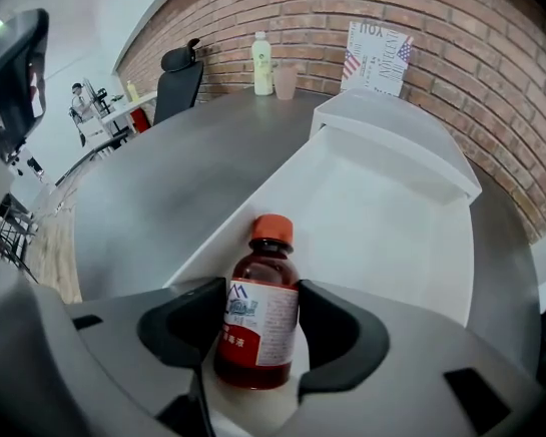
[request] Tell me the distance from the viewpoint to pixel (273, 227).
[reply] 3.9 in
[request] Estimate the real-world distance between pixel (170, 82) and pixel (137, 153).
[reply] 30.6 in
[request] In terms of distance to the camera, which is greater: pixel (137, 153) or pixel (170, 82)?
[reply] pixel (170, 82)
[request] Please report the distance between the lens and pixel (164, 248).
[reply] 6.1 in
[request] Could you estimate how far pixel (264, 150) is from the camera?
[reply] 10.0 in
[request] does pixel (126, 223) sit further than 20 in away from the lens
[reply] nope
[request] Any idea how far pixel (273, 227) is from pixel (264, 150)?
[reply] 7.9 in
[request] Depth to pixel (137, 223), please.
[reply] 6.8 in
